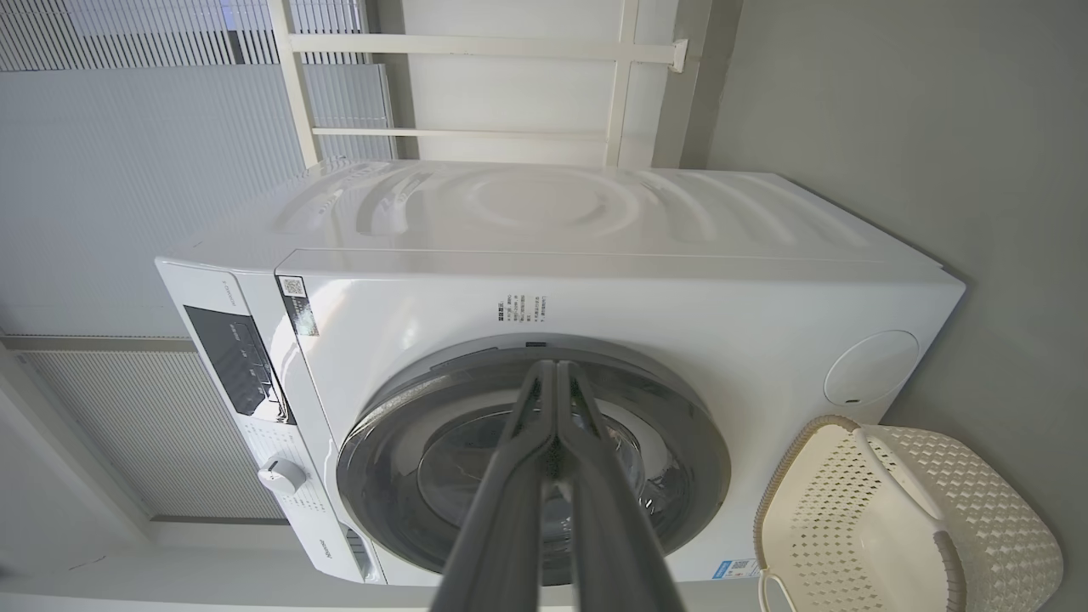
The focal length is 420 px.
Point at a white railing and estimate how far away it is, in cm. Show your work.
Location: (621, 52)
Edges: (286, 83), (628, 83)
Size in the image = 628 - 286 = 342 px
Physical size: about 73.6 cm
Distance = focal length * physical size / size in the image = 420 * 73.6 / 342 = 90.4 cm
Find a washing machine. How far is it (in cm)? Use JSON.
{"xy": [379, 294], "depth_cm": 36.0}
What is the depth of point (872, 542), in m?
0.508
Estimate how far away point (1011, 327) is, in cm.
35.4
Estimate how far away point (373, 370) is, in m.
0.405
